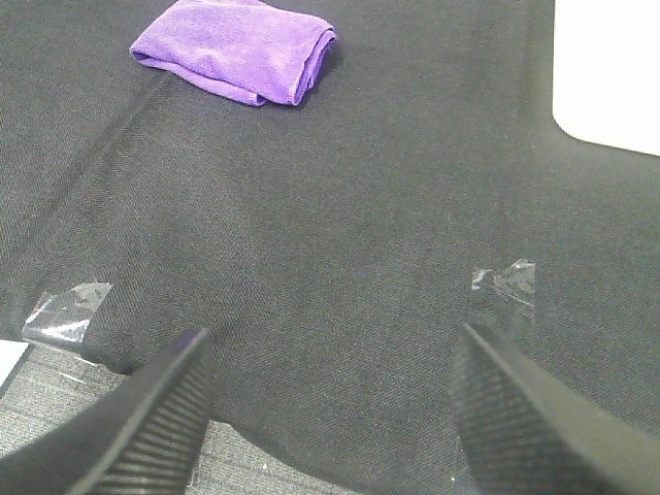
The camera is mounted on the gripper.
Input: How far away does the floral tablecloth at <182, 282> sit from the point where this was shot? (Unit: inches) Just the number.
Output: no floral tablecloth visible
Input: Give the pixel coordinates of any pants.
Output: not visible
